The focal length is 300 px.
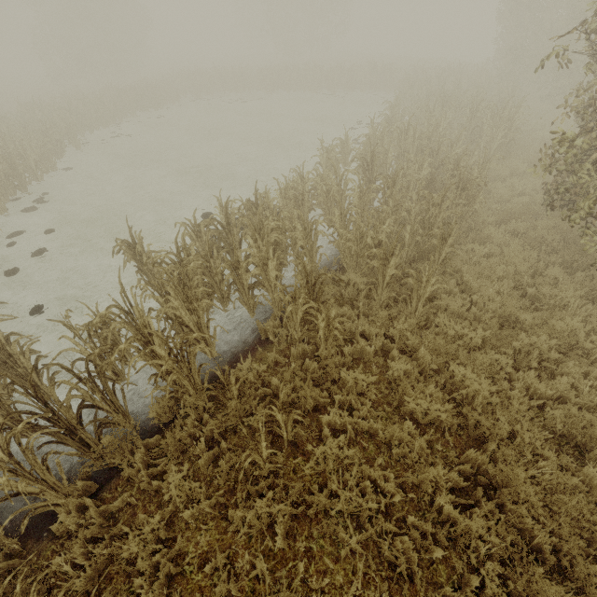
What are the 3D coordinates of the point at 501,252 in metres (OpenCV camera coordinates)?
(5.00, -1.14, 7.36)

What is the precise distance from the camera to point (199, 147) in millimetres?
17281

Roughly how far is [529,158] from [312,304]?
36.3 ft

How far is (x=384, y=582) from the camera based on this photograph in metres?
3.30

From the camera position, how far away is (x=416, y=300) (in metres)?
5.68

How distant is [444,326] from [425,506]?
9.40 ft

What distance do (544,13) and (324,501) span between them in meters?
27.3

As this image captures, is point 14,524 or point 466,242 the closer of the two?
point 14,524

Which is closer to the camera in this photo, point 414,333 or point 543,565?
point 543,565

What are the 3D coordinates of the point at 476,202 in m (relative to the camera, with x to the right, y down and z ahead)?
(4.62, -2.48, 7.76)

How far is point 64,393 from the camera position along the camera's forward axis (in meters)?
5.54

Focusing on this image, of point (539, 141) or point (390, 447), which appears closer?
point (390, 447)

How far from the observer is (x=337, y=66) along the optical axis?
25281 mm

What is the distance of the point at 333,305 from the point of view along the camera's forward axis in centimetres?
615

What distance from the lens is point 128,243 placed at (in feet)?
21.6

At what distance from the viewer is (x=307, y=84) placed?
1023 inches

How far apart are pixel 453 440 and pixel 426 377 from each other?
1.00 meters

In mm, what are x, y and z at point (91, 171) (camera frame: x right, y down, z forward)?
(-10431, -6428, 15070)

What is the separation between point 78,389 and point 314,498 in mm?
3402

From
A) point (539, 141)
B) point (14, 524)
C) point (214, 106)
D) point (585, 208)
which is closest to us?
point (14, 524)

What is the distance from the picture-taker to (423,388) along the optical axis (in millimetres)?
4656

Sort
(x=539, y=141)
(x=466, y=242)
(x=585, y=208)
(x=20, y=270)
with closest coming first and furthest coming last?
(x=585, y=208) → (x=466, y=242) → (x=20, y=270) → (x=539, y=141)
